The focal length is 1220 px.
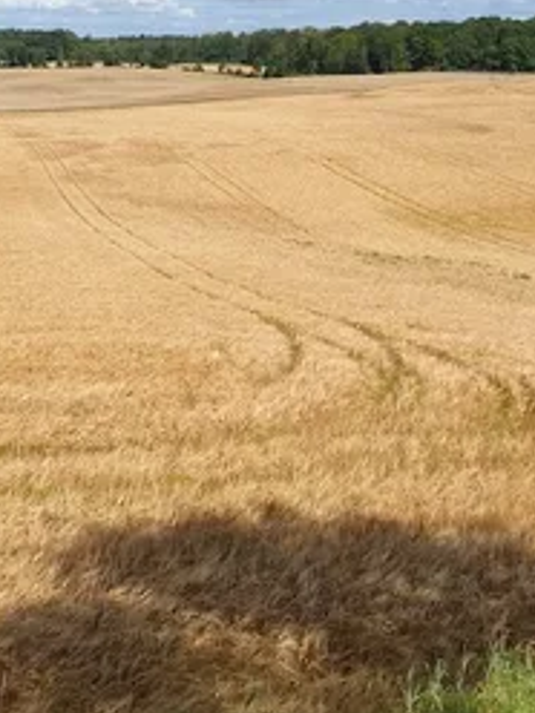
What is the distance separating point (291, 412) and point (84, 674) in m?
7.37

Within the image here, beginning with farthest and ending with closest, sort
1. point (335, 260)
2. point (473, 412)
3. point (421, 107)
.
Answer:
point (421, 107) > point (335, 260) > point (473, 412)

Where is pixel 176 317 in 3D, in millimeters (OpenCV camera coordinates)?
(-1509, -668, 20378)

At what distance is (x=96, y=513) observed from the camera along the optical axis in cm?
931

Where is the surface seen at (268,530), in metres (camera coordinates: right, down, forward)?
(0.01, 1.18, 8.76)

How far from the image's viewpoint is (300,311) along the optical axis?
21537 mm

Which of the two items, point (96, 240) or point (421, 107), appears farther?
point (421, 107)

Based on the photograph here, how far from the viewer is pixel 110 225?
35.2 metres

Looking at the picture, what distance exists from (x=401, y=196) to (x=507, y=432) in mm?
31647

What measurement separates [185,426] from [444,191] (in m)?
33.6

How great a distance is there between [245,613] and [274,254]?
77.5 ft

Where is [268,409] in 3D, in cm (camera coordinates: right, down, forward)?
(2, 56, 1369)

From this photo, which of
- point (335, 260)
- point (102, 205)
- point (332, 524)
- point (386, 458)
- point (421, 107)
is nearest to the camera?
point (332, 524)

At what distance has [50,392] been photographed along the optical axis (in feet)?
46.5

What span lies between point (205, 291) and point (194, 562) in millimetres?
16264

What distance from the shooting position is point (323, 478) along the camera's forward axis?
10.4 meters

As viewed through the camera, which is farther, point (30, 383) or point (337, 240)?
point (337, 240)

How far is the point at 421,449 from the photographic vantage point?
11.7 m

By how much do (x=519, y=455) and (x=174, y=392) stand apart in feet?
14.9

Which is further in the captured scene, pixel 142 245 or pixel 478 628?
pixel 142 245

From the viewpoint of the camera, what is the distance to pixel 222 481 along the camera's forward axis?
10.4m

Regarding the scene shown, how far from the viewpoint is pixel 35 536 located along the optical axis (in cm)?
872

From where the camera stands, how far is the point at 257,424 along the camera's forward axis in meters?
13.0
